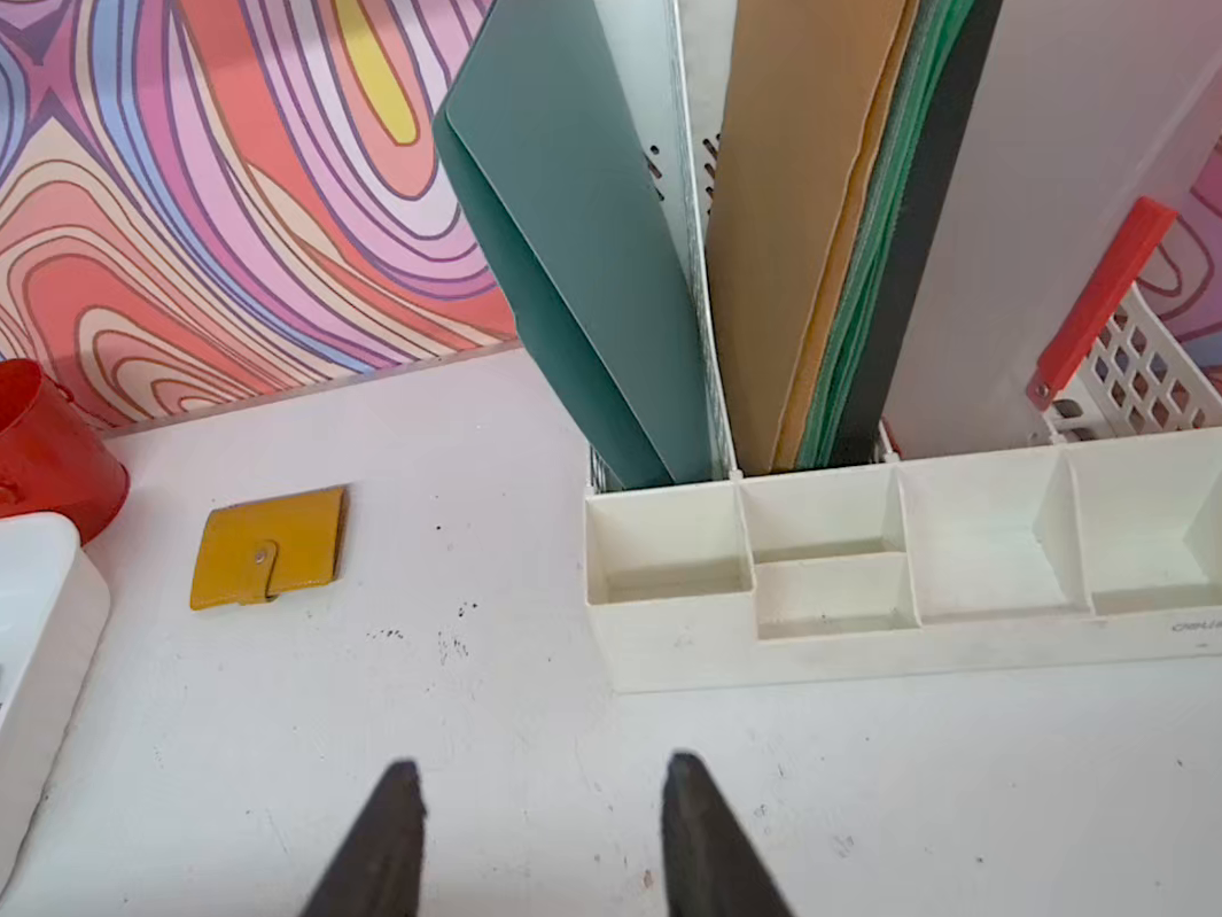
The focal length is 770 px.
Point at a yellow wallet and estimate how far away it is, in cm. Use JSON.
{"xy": [267, 551], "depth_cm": 54.7}
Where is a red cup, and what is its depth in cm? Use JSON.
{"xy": [7, 436], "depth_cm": 54.8}
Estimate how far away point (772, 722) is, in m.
0.417
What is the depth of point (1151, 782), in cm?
36.5
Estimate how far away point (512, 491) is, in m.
0.564
